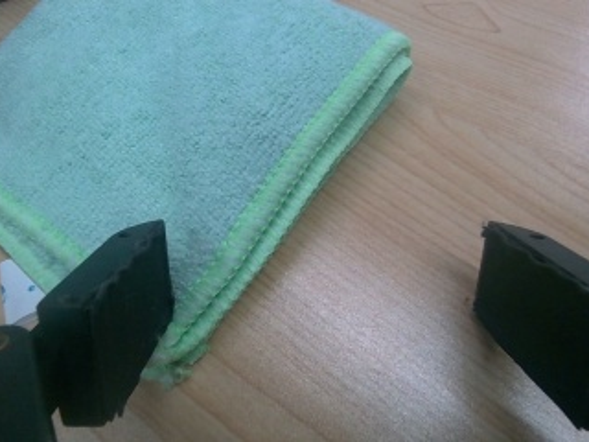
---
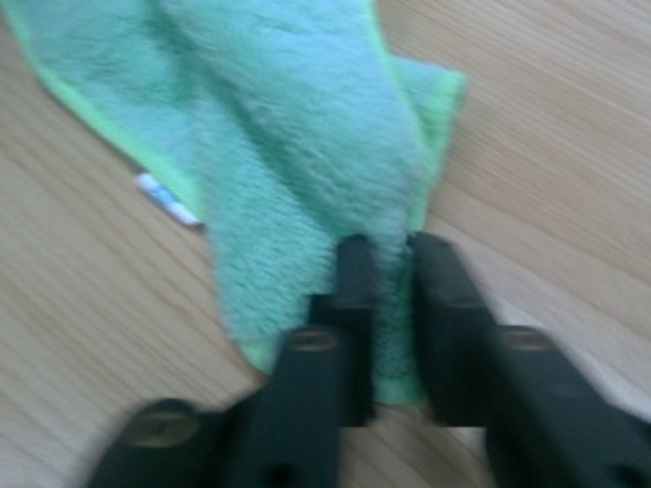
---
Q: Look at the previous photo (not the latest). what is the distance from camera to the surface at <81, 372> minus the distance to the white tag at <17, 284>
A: around -5 cm
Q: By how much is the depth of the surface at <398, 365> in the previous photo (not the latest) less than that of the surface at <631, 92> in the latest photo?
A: 3 cm
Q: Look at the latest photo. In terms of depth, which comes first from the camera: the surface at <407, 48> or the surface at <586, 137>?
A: the surface at <586, 137>
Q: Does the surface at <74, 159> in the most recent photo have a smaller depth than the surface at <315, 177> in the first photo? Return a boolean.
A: false
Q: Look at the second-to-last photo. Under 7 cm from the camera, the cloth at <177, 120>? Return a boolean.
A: false
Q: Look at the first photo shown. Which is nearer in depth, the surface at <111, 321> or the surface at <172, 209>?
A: the surface at <111, 321>
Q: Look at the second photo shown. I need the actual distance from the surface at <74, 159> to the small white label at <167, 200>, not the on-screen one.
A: around 5 cm
